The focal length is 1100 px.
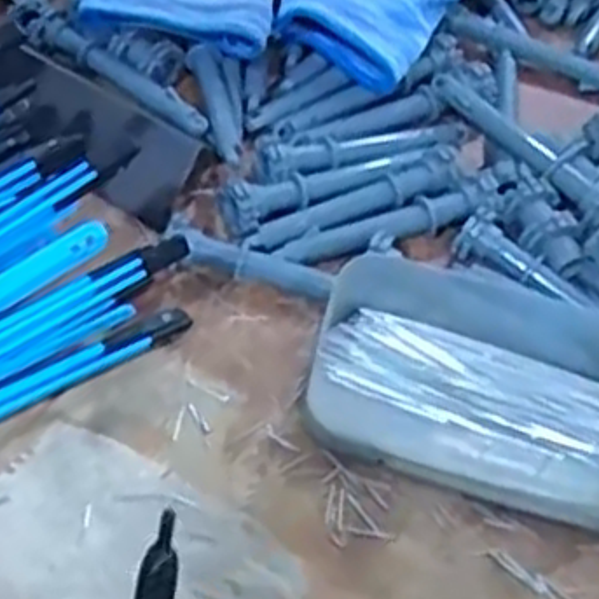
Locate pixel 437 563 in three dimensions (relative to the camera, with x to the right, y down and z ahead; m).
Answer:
(0.043, 0.083, 0.360)

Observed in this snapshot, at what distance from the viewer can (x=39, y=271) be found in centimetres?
35.3

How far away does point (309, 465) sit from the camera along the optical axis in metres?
0.373

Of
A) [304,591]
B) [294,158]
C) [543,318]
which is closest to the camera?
[304,591]

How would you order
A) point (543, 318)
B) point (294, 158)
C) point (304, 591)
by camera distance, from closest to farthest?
point (304, 591), point (543, 318), point (294, 158)

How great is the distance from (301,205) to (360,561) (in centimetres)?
14.2

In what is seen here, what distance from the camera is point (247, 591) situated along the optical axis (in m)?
0.345

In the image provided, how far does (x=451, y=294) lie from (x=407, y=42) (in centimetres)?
13.3

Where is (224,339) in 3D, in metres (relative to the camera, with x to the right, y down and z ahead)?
(-0.027, 0.015, 0.400)

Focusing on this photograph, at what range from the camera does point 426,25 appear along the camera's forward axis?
19.01 inches

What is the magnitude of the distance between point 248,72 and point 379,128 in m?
0.062

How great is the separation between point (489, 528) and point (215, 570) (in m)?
0.091

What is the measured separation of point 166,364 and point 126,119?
4.04 inches

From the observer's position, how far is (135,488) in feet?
1.176

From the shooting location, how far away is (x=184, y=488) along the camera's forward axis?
1.181ft

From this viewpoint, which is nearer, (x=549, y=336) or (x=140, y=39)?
(x=549, y=336)

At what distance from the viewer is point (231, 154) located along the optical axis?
43.3 cm

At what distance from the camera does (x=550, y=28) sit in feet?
1.764

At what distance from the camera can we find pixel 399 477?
37.4 cm

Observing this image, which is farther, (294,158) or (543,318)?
(294,158)

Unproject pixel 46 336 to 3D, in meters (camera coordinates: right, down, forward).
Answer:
(-0.084, 0.012, 0.360)

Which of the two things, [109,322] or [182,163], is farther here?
[182,163]

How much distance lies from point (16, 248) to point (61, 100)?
0.357ft
